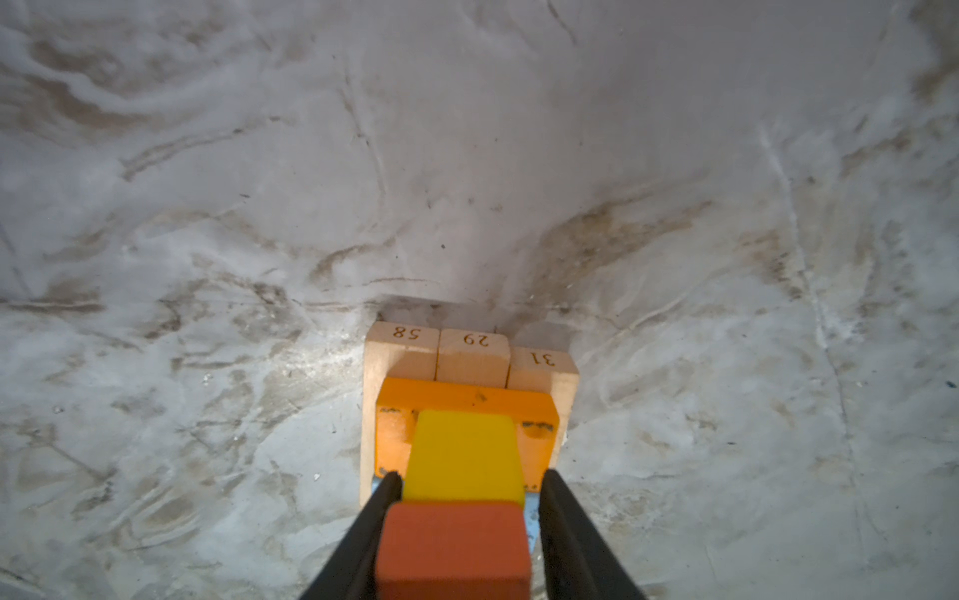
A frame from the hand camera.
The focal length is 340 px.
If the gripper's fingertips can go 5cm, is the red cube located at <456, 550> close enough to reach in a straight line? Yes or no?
Yes.
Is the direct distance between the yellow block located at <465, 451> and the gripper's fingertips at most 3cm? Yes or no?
Yes.
